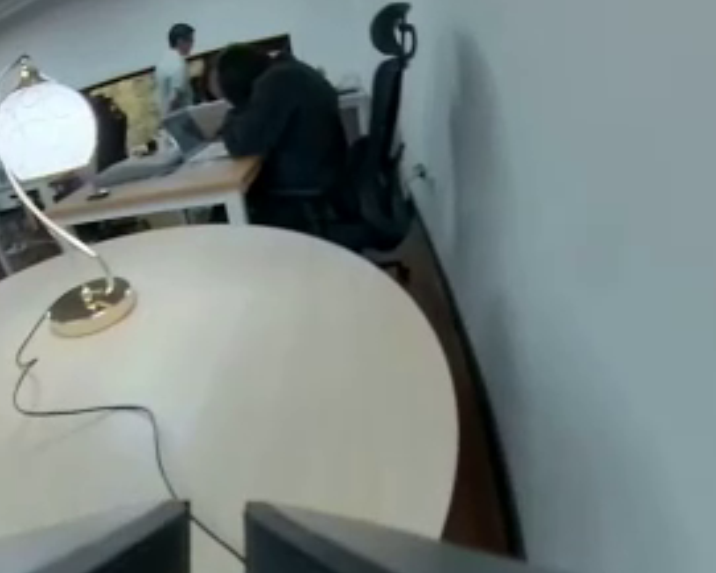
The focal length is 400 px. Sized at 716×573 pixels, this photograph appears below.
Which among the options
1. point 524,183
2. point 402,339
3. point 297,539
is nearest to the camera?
point 297,539

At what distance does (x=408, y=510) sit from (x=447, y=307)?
63.41 inches

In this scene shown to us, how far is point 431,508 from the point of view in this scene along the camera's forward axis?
305 millimetres

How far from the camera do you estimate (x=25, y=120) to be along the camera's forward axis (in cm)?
33.3

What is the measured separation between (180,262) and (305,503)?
54.4 cm

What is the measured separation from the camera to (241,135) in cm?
135.9

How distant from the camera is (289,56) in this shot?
4.601 feet

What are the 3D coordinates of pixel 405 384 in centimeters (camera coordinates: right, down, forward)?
(5.2, 10.1, 42.7)

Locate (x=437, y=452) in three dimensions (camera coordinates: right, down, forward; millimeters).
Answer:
(75, 144, 352)

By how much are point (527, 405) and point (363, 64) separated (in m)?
3.274

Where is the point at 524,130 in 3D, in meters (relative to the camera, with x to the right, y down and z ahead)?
(0.387, -0.344, 0.916)

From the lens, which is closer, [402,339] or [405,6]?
[402,339]

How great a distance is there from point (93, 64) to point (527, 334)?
4.504 m

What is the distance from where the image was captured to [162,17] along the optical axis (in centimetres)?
315.6

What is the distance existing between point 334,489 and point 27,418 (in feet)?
1.217

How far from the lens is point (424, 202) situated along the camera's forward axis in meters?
2.302

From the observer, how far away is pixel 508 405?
1084 millimetres

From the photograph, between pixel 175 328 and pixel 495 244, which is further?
pixel 495 244

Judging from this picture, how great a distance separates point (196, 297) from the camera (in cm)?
59.0

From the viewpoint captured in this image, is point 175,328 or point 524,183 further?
point 524,183

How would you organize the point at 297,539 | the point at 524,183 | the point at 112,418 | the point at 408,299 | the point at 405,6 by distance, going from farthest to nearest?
1. the point at 405,6
2. the point at 524,183
3. the point at 408,299
4. the point at 112,418
5. the point at 297,539

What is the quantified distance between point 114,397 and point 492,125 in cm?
112.4

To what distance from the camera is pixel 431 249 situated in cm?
220.3
